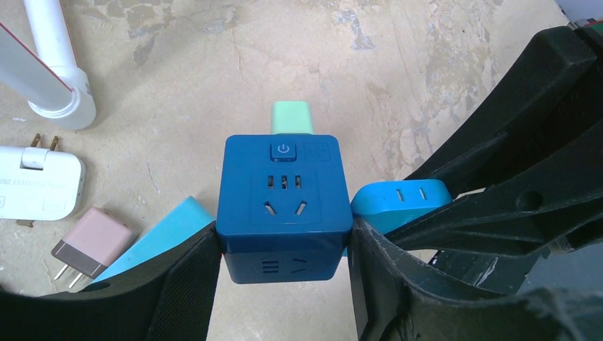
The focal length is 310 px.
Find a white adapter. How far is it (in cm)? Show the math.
Location: (43, 173)
Endpoints: (43, 148), (43, 220)
Apparent size = 220 - 148 = 72 px
Actual size ≈ 5.8 cm
Distance = focal length · actual size / apparent size = 310 · 5.8 / 72 = 25.0 cm
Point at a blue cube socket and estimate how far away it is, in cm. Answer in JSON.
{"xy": [283, 222], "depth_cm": 13.0}
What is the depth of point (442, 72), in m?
0.404
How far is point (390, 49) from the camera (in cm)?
38.3
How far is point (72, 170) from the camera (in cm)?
24.9
